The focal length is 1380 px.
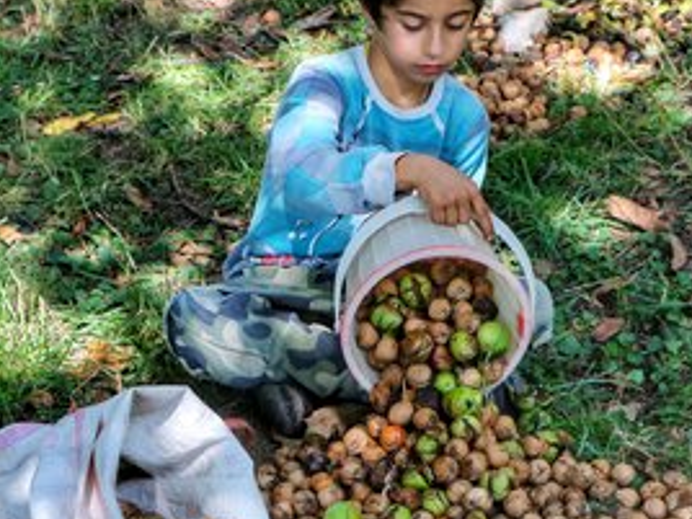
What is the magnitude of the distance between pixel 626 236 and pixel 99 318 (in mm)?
1567

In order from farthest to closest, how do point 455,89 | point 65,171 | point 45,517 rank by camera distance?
point 65,171, point 455,89, point 45,517

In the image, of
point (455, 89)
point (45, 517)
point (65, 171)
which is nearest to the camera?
point (45, 517)

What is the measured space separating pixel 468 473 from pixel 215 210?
58.1 inches

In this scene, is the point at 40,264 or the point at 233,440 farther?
the point at 40,264

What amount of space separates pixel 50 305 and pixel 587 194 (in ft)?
5.47

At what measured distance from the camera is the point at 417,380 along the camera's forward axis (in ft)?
10.5

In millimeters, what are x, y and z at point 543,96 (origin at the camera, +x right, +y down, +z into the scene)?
(667, -549, 4679)

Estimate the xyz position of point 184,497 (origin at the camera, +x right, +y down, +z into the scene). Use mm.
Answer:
(-371, 546, 3155)

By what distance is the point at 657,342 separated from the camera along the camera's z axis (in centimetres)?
374

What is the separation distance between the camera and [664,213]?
4.21 m

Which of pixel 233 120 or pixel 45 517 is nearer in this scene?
pixel 45 517

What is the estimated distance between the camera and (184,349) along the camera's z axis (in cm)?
358

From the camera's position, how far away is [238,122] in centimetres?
467

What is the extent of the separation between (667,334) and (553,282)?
385 mm

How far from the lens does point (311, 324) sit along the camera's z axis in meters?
3.52

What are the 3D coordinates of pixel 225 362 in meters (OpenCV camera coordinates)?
(-0.31, 0.26, 3.52)

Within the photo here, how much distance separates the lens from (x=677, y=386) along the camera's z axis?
11.8 ft

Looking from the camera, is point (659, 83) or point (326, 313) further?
point (659, 83)

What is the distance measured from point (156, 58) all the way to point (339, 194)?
2.07 m

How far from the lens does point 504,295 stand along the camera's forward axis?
3.23m

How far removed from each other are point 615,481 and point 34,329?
5.13 ft

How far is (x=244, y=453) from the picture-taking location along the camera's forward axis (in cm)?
316
